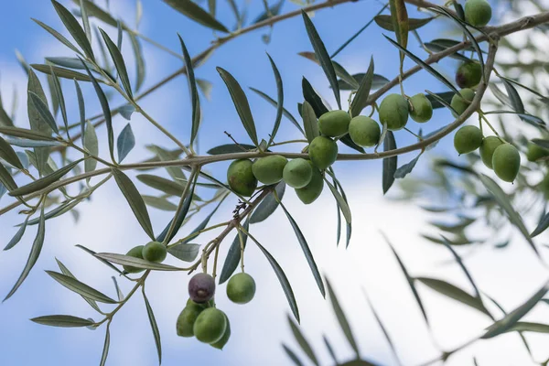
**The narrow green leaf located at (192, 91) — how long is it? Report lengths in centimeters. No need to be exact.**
6cm

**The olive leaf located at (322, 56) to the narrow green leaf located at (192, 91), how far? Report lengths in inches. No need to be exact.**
3in

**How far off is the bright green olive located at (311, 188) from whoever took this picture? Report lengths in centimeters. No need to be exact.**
47cm

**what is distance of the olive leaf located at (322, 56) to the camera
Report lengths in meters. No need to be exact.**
0.48m

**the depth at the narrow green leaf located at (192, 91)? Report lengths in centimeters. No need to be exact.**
47cm

